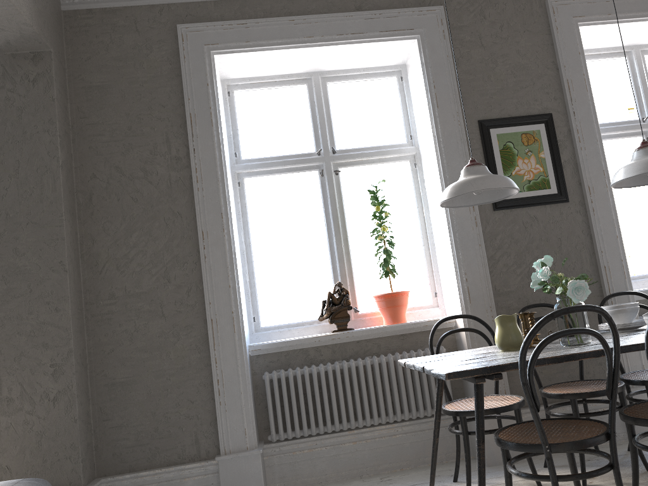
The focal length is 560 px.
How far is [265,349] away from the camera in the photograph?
3526 millimetres

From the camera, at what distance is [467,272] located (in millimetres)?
3534

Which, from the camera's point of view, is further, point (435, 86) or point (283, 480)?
point (435, 86)

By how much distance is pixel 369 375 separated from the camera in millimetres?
3510

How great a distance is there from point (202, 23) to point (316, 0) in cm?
76

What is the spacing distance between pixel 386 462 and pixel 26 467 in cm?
203

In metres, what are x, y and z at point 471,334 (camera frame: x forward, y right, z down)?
(3.48, 0.76, 0.57)

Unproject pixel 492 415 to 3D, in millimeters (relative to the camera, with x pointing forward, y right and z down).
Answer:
(3154, 813, 970)

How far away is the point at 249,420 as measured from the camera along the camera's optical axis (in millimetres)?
3271

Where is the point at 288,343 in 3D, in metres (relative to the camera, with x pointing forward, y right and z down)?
(3.54, -0.38, 0.63)

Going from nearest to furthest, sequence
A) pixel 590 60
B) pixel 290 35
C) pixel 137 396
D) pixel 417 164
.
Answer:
pixel 137 396, pixel 290 35, pixel 417 164, pixel 590 60

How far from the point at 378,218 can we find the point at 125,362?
1819mm

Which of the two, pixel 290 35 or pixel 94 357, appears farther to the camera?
pixel 290 35

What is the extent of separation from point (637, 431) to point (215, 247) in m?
2.83

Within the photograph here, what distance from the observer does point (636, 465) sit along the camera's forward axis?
2.34 m

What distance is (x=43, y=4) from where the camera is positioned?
10.6 feet

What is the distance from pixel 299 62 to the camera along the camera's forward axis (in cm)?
386

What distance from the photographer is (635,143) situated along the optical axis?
26.9 ft

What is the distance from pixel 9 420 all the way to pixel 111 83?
204cm

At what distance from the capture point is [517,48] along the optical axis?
3837mm

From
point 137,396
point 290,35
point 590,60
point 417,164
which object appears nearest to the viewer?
point 137,396

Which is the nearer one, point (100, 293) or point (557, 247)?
point (100, 293)

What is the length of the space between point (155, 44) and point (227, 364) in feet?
6.77
